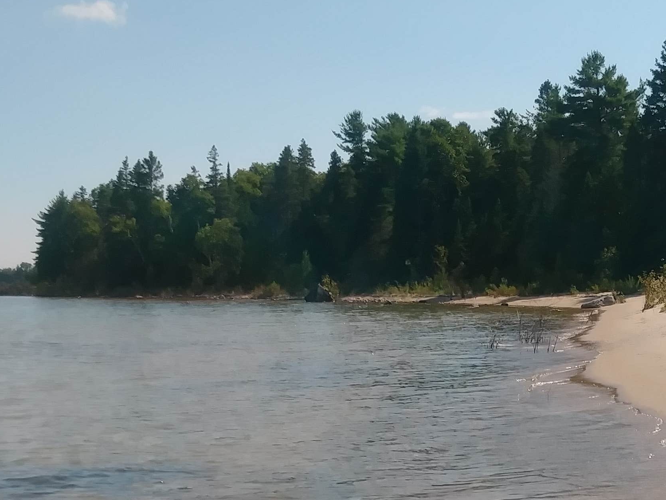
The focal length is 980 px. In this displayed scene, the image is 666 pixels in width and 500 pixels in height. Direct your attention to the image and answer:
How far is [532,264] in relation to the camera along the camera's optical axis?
65.6 m

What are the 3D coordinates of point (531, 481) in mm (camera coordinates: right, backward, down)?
(1887, -9137, 2173)

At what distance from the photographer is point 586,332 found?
2935 centimetres

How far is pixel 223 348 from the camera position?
100 ft

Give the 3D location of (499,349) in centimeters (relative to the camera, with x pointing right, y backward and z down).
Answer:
(446, -2578, 263)

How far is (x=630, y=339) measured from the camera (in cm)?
2307

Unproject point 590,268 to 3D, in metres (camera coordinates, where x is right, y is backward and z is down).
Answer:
(16.38, -60.94, 1.18)

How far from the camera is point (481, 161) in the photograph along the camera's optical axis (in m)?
76.6

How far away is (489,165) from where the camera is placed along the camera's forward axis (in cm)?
7512

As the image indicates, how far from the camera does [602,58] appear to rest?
69.6 m

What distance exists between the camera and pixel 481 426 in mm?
12694

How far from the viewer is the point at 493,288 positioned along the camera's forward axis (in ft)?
212
